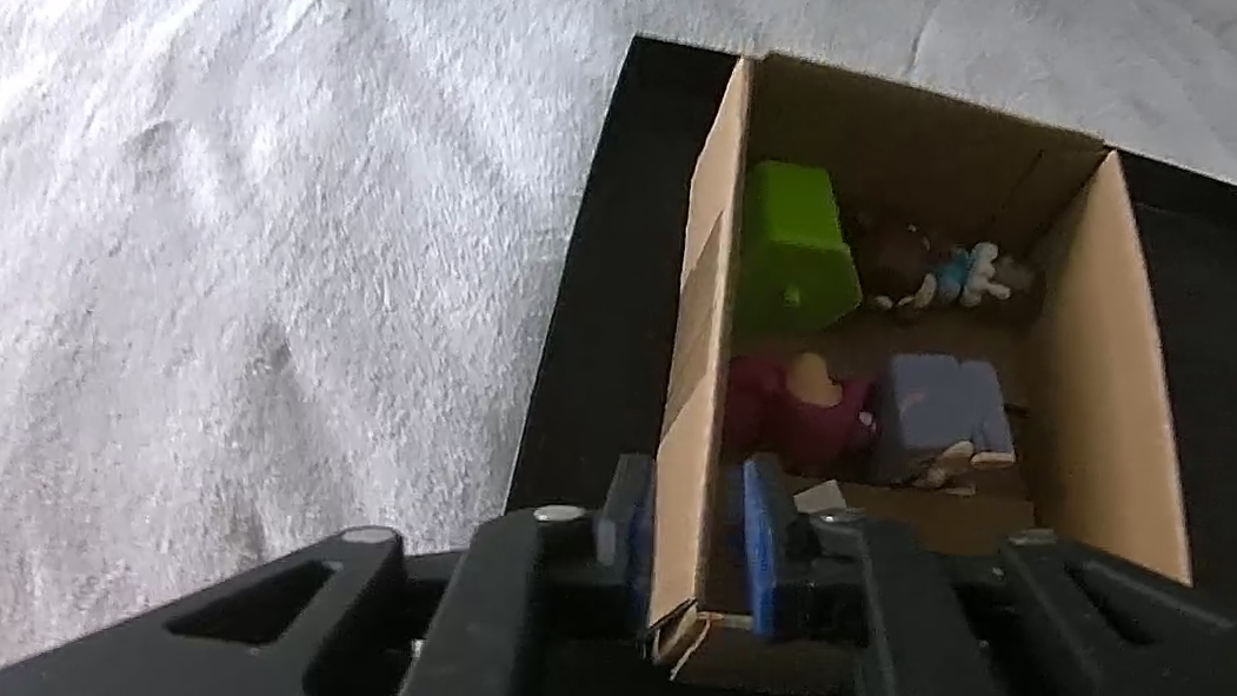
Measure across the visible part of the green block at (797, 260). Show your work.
True size ≈ 6.4 cm
Opposite edges: (797, 165), (797, 331)
Size in the image = 331 − 165 = 166 px
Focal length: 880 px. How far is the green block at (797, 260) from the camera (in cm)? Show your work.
Distance = focal length × true size ÷ size in the image = 880 × 6.4 ÷ 166 = 33.9 cm
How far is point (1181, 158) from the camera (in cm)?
48.2
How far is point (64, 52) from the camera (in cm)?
39.2
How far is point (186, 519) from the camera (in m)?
0.272
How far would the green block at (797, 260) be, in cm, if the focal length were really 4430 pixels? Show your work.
Distance = focal length × true size ÷ size in the image = 4430 × 6.4 ÷ 166 = 170.8 cm
